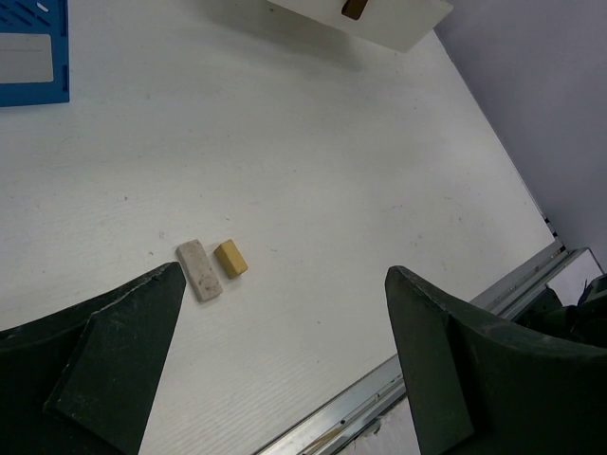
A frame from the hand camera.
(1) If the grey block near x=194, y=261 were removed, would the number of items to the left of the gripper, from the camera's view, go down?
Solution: yes
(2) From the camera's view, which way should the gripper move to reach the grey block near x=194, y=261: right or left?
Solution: left
